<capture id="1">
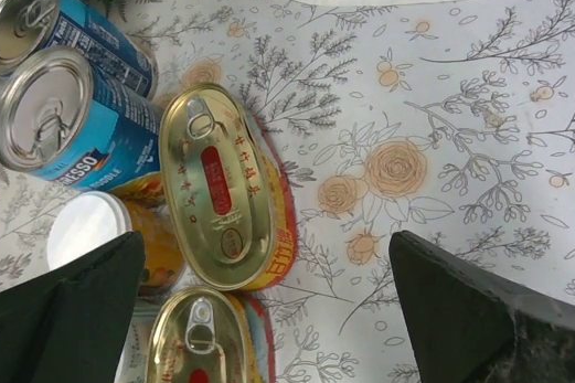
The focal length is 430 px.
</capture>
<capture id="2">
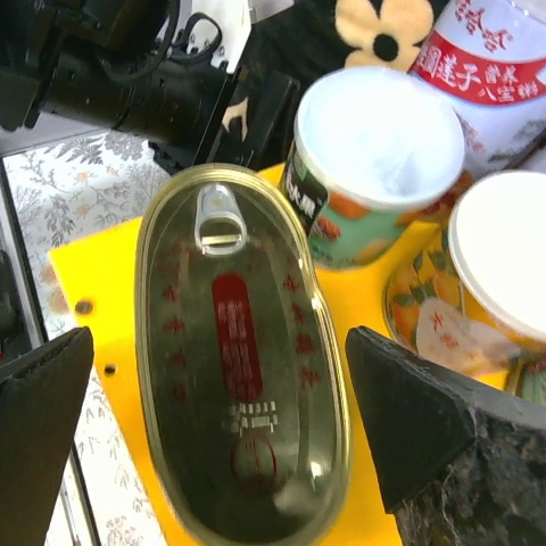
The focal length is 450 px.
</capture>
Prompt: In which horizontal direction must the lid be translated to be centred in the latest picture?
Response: Left

